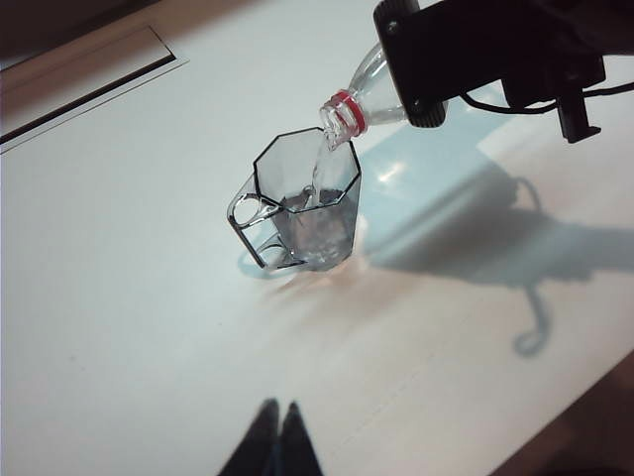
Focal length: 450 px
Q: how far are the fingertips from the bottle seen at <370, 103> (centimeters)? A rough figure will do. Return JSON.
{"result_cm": 23}
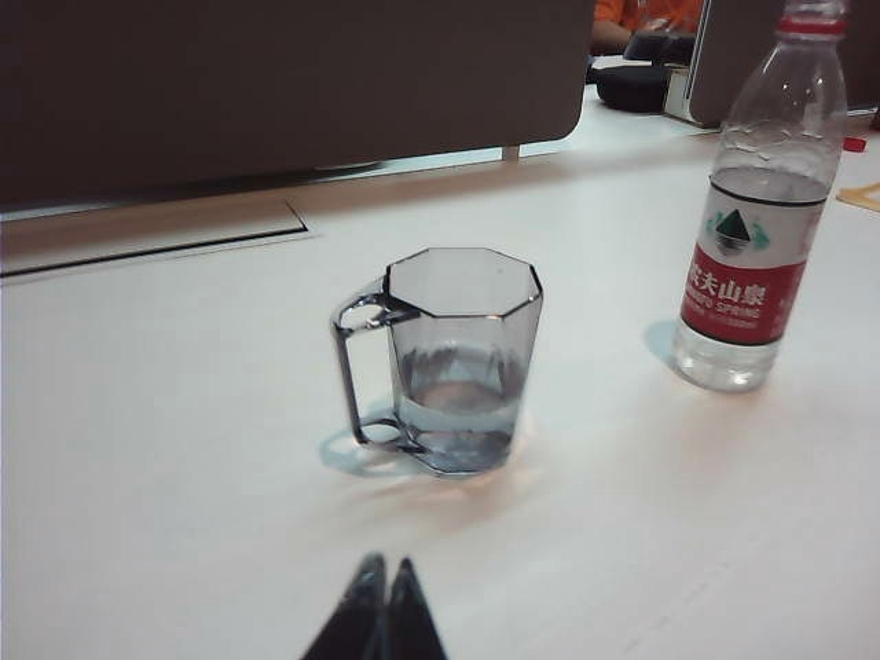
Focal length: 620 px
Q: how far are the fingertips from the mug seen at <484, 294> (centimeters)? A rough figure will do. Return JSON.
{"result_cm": 26}
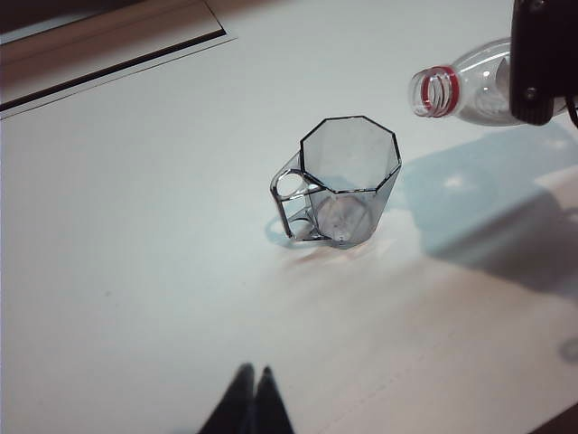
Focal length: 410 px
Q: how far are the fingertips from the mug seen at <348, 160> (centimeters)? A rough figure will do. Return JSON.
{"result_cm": 30}
